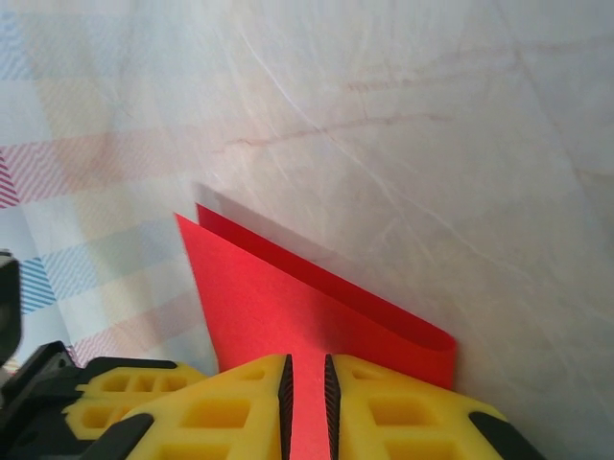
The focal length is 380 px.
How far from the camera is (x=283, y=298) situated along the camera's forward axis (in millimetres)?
107

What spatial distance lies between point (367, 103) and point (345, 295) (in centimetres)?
4.4

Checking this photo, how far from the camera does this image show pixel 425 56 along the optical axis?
2.34 inches

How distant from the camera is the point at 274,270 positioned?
10.5cm

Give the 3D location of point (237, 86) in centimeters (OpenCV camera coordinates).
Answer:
(-1.7, -3.7, 9.6)

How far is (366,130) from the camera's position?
0.237 feet

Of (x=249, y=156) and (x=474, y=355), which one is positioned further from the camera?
(x=249, y=156)

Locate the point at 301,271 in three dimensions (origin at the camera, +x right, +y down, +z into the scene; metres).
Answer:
(0.000, 0.011, 0.099)

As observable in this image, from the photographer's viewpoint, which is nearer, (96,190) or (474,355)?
(474,355)

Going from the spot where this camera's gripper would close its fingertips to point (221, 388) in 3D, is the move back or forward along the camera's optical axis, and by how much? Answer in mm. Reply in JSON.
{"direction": "back", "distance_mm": 21}

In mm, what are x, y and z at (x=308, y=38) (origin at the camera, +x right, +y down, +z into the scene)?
(1, -39, 75)

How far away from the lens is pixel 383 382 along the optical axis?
7.3 centimetres

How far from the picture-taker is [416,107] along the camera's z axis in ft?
0.21

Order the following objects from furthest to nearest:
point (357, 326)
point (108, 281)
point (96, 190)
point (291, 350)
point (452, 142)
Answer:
1. point (108, 281)
2. point (96, 190)
3. point (291, 350)
4. point (357, 326)
5. point (452, 142)

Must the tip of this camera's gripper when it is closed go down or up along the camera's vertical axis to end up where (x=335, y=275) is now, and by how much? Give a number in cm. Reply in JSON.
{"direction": "up", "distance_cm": 2.4}

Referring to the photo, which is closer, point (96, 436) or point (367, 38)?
point (367, 38)

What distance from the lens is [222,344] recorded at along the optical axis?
0.508ft

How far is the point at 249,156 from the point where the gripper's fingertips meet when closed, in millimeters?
58

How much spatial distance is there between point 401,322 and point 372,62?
0.05 metres

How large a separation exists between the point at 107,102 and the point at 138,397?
0.415 feet

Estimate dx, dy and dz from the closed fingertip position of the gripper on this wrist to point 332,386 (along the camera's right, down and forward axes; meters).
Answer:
(0.005, -0.003, -0.014)

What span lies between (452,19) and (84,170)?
22.9cm

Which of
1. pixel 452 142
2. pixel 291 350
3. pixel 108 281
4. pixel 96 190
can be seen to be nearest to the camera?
pixel 452 142

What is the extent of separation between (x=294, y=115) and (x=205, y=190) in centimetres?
5.2

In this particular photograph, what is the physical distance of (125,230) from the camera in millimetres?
204

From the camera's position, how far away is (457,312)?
0.07 m
